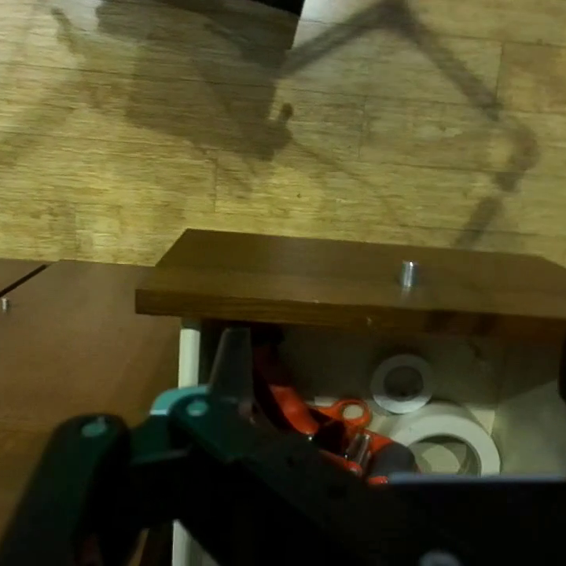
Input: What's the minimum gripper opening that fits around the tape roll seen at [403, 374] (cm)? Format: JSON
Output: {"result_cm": 5.8}
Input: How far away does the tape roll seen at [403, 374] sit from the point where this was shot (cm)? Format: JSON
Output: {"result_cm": 54.5}
